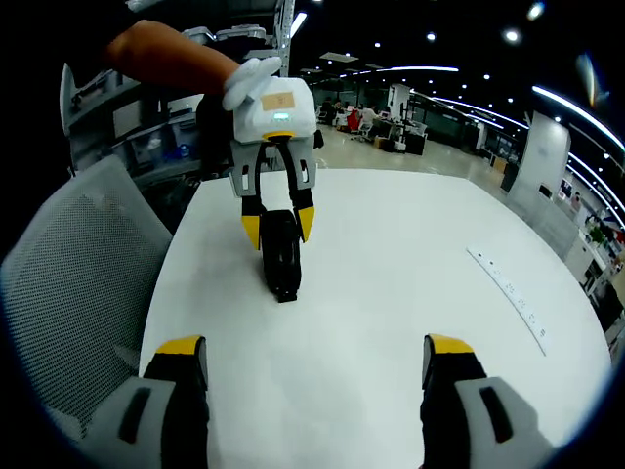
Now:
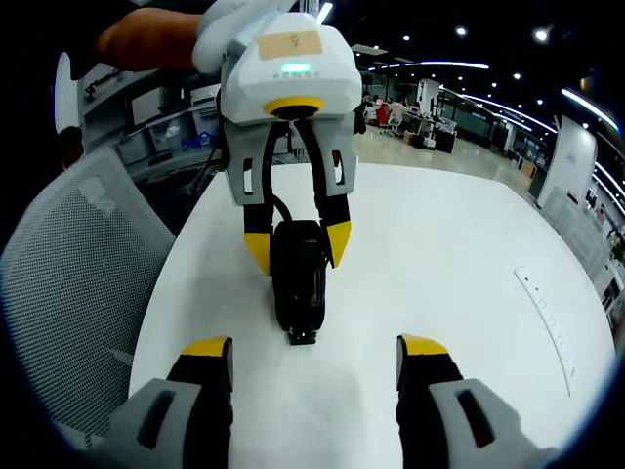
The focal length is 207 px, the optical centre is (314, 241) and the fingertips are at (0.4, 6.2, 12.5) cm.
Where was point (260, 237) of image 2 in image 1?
[253, 219]
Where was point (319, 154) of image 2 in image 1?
[292, 162]
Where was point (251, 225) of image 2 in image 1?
[247, 210]
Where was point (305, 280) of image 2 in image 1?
[285, 247]
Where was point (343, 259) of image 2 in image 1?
[311, 235]
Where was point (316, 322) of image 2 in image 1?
[296, 282]
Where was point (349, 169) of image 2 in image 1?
[311, 171]
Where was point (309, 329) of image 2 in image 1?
[291, 288]
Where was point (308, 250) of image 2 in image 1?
[287, 227]
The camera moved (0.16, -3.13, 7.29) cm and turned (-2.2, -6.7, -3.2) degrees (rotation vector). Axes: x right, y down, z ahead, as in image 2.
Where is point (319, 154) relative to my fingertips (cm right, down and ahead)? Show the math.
Same point in image 1: (292, 162)
Lens distortion: small
With the camera's turn undone = (292, 162) rotated by (2.2, 6.7, 3.2) degrees = (321, 153)
Disparity in x = 321 − 319 = 2 px, too small to triangulate
Estimated depth ≈ 13.6 cm
Right of the camera ≈ 0.4 cm
Down from the camera ≈ -6.1 cm
From the fingertips = (right, down, depth) − fingertips = (0.4, -6.1, 13.6) − (0.4, 6.2, 12.5) = (0.0, -12.3, 1.1) cm
If I closed now, would that point be between the fingertips? no
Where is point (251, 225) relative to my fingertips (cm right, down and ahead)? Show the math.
Same point in image 1: (247, 210)
Lens distortion: too large to triangulate
Estimated depth ≈ 15.4 cm
Right of the camera ≈ -4.9 cm
Down from the camera ≈ -1.3 cm
From the fingertips = (right, down, depth) − fingertips = (-4.9, -1.3, 15.4) − (0.4, 6.2, 12.5) = (-5.3, -7.5, 2.9) cm
If I closed now, would that point be between the fingertips? no
